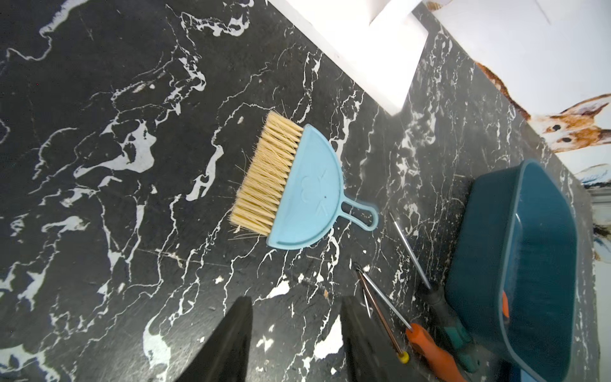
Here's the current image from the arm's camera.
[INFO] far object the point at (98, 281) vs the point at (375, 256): point at (375, 256)
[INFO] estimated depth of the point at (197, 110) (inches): 8
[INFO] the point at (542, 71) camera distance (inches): 16
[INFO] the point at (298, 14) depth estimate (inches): 9
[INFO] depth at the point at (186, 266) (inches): 7
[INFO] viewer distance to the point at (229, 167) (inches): 8
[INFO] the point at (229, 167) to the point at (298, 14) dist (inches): 7
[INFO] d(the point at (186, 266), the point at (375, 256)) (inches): 8
